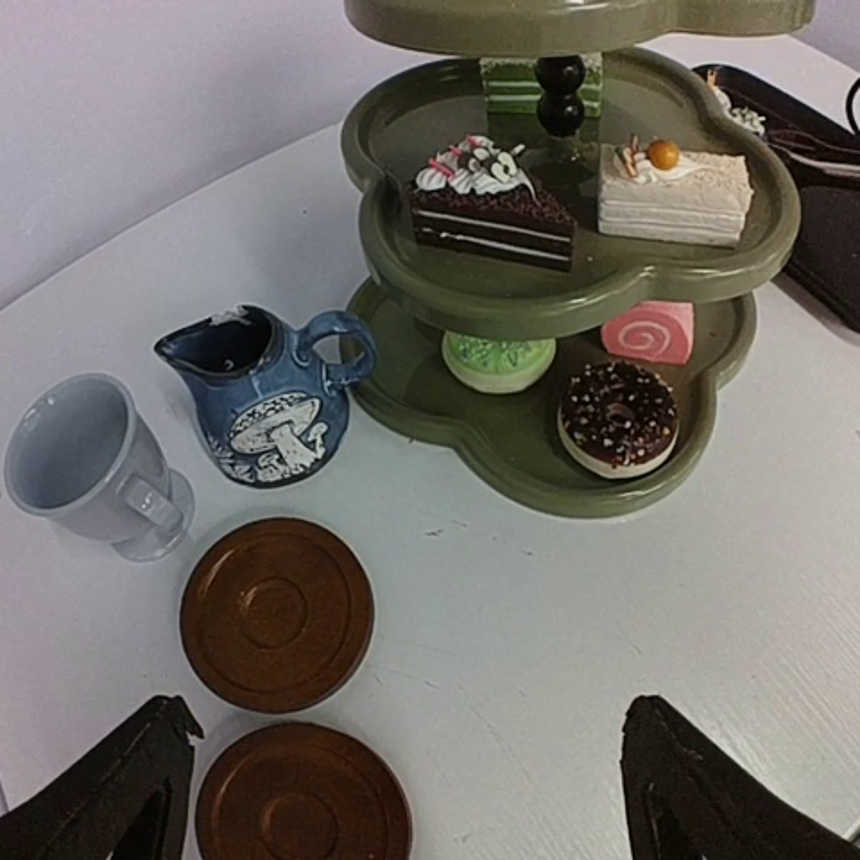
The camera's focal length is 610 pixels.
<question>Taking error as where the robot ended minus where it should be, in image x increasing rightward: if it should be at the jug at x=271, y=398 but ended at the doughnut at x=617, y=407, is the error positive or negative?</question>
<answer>Positive.</answer>
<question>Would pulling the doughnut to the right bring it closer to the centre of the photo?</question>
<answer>No.</answer>
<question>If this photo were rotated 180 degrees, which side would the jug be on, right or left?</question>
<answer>Right.</answer>
